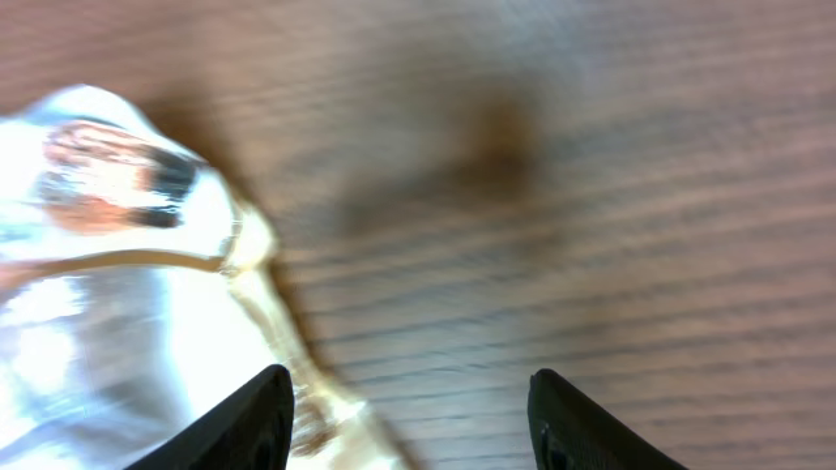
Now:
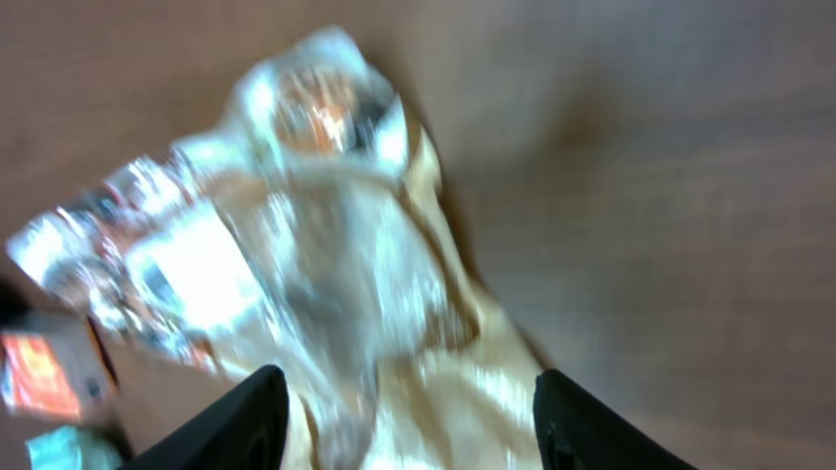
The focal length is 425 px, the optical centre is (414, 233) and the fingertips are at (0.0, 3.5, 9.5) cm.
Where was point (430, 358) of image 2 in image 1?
out of view
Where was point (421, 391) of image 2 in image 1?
out of view
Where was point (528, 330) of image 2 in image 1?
[400, 428]
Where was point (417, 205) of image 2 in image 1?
[239, 287]
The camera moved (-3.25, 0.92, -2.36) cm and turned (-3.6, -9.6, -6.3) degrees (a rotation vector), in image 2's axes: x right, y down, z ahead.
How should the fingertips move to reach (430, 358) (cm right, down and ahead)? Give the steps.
In image 1: out of view, so can't triangulate
Depth by eye ≈ 17.2 cm
Right of the camera = (x - centre x) * depth / focal length = (430 - 414) * 17.2 / 425 = 0.6 cm
Down from the camera = (y - centre y) * depth / focal length = (358 - 233) * 17.2 / 425 = 5.1 cm
Offset = (right, down, depth) - fingertips = (0.6, 5.1, 17.2) - (0.0, 3.5, 9.5) = (0.6, 1.6, 7.7) cm
Would closing now pinch that exact spot? no
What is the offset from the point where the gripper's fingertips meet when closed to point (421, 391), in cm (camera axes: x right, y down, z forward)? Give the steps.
In image 1: out of view, so can't triangulate
Depth by eye ≈ 17.1 cm
Right of the camera = (x - centre x) * depth / focal length = (421 - 414) * 17.1 / 425 = 0.3 cm
Down from the camera = (y - centre y) * depth / focal length = (391 - 233) * 17.1 / 425 = 6.4 cm
Offset = (right, down, depth) - fingertips = (0.3, 6.4, 17.1) - (0.0, 3.5, 9.5) = (0.3, 2.9, 7.6) cm
Would closing now pinch that exact spot? no
